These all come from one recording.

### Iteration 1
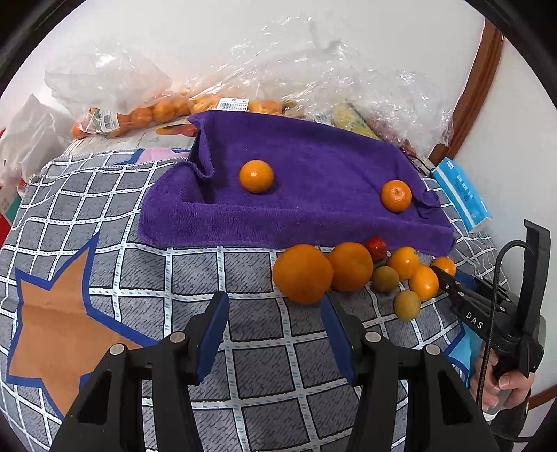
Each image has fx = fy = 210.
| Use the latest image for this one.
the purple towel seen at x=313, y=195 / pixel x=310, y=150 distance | 11 centimetres |

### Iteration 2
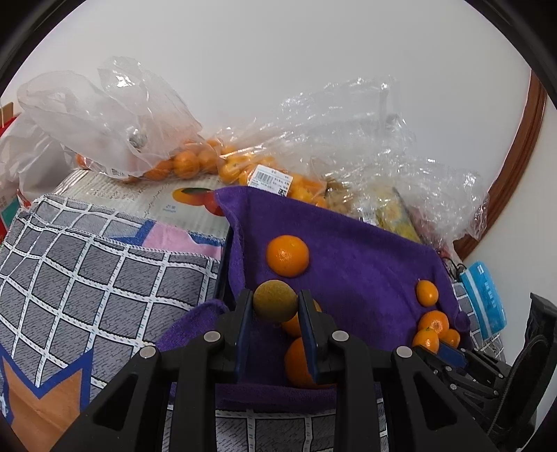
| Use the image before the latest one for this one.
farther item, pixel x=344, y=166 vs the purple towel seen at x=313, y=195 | pixel x=344, y=166 |

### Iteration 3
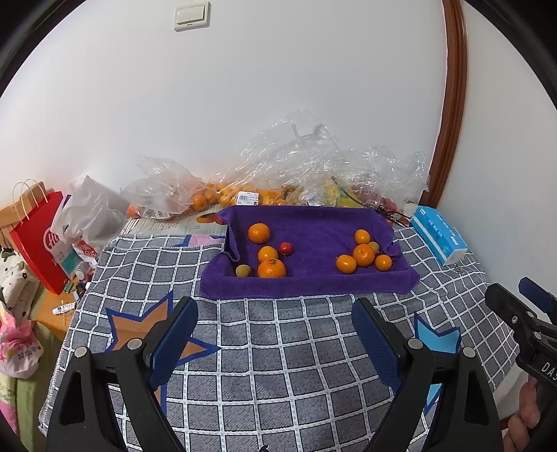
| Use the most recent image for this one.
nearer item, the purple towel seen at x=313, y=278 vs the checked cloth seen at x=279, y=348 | the checked cloth |
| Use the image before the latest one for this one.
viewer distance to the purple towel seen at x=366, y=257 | 27 centimetres |
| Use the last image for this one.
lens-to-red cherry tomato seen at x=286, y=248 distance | 38 centimetres |
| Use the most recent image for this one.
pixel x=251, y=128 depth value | 49 centimetres |
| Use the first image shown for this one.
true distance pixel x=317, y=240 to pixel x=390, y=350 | 13 centimetres |
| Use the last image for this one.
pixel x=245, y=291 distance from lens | 31 centimetres |
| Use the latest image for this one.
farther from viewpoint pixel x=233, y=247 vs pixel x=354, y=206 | pixel x=354, y=206 |
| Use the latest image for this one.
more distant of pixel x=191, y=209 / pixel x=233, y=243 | pixel x=191, y=209 |
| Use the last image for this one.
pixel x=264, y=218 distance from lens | 46 centimetres |
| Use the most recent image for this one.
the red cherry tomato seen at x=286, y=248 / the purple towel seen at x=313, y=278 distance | 9 centimetres |
